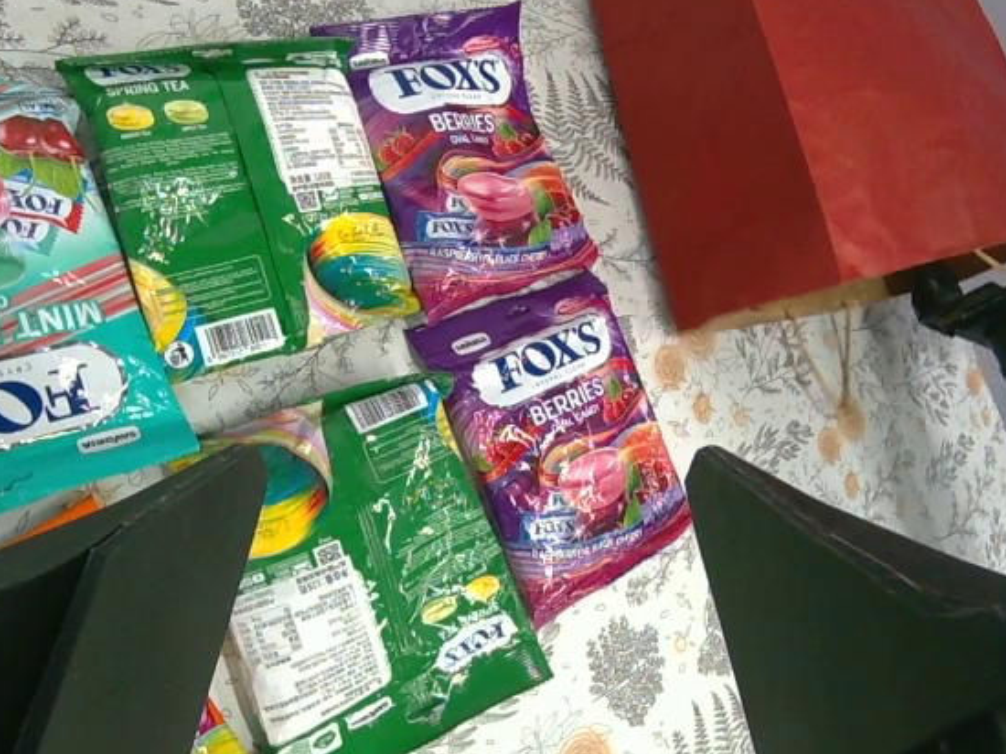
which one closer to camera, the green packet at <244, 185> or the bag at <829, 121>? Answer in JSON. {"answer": "green packet"}
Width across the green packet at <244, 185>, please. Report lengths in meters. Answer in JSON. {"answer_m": 0.123}
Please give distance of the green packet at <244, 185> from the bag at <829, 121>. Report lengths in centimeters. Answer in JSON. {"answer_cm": 33.3}
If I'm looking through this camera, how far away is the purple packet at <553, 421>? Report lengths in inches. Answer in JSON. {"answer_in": 15.6}
